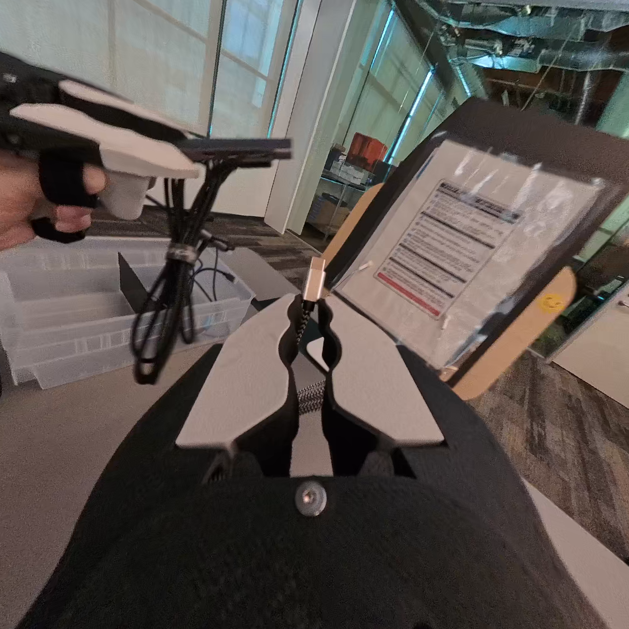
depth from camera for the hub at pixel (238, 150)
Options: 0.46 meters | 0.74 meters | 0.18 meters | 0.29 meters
0.18 meters
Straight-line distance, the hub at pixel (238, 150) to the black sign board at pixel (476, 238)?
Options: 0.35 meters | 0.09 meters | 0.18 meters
0.35 meters
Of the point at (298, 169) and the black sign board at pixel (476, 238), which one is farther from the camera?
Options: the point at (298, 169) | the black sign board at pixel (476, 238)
the point at (298, 169)
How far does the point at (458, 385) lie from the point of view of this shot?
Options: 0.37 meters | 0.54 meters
0.37 meters
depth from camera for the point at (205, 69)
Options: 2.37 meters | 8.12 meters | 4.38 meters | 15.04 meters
2.37 meters
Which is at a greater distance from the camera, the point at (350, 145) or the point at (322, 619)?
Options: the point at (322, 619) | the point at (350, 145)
the point at (350, 145)
